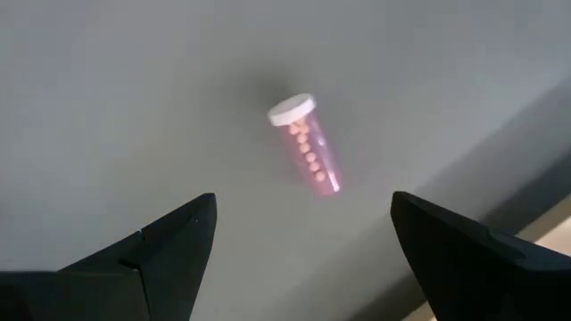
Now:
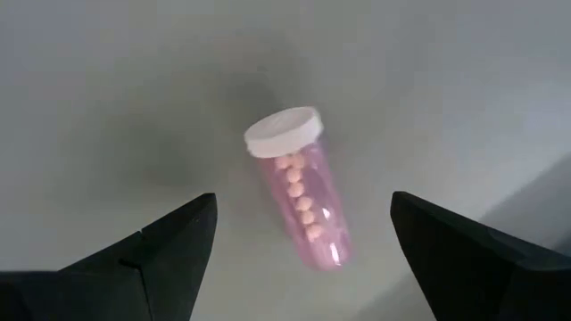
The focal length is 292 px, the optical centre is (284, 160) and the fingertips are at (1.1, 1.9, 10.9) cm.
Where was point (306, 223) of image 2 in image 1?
[313, 170]
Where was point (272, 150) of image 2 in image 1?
[283, 121]
